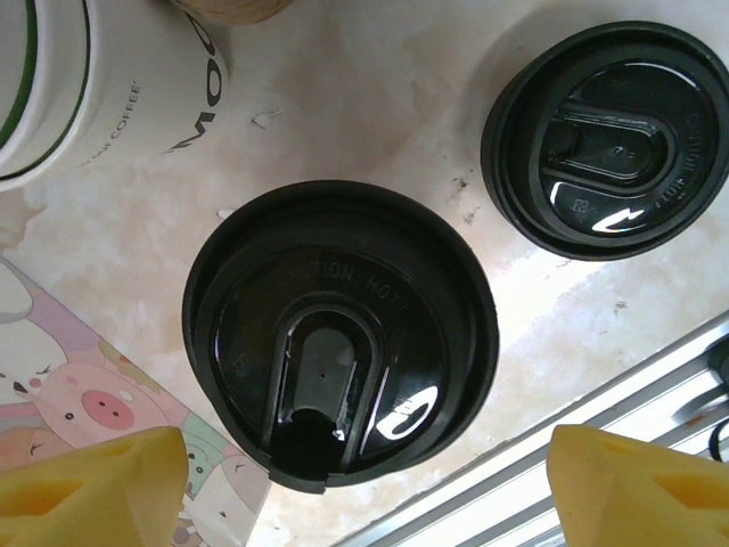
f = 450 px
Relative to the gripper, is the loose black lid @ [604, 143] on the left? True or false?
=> False.
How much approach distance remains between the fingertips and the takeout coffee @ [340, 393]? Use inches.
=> ~0.8 in.
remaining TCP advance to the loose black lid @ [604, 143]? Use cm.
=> ~9.8 cm.
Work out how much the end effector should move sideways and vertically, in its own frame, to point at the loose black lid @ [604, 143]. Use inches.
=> 3.4 in right, 1.8 in up.
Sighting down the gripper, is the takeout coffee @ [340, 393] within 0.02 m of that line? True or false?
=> True.
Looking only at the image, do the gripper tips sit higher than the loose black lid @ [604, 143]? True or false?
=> False.
